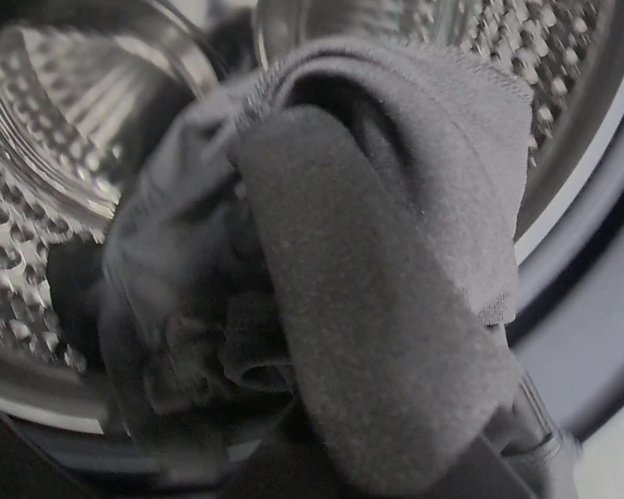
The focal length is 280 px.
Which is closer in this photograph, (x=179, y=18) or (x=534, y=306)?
(x=534, y=306)

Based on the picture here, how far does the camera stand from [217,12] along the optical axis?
15.3 cm

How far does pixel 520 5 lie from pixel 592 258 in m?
0.24

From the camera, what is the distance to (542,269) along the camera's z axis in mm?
91

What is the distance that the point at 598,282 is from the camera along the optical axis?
70mm

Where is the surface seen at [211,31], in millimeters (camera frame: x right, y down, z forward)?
(-82, -154, 162)

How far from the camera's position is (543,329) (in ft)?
0.27

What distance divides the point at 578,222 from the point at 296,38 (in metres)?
0.23

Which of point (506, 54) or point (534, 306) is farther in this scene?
point (506, 54)

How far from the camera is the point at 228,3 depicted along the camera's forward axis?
150mm

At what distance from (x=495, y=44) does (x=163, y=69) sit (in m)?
0.31

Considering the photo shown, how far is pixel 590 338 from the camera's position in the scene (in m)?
0.07

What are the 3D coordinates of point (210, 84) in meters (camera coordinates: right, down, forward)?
(-0.084, -0.123, 0.187)

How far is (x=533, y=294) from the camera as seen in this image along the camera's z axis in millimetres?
91

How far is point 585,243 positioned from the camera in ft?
0.25

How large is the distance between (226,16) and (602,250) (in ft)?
0.86

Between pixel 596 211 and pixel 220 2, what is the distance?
25.8 centimetres

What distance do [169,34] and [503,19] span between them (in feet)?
0.98

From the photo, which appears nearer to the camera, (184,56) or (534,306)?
(534,306)

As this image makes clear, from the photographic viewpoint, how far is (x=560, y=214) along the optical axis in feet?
0.28

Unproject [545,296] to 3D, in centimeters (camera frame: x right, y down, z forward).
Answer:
(9.1, 2.3, 8.7)
